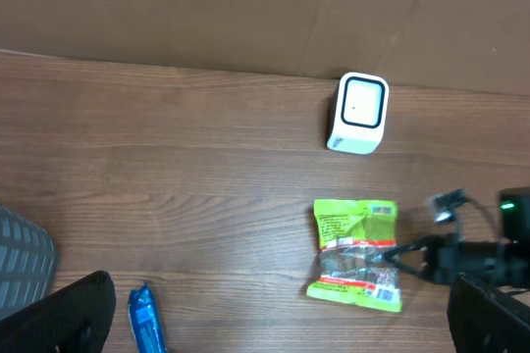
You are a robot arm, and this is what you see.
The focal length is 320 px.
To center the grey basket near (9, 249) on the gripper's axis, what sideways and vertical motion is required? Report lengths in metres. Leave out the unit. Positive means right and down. (-0.284, 0.142)
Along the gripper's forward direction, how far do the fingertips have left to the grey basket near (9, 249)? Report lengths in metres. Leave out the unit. 0.193
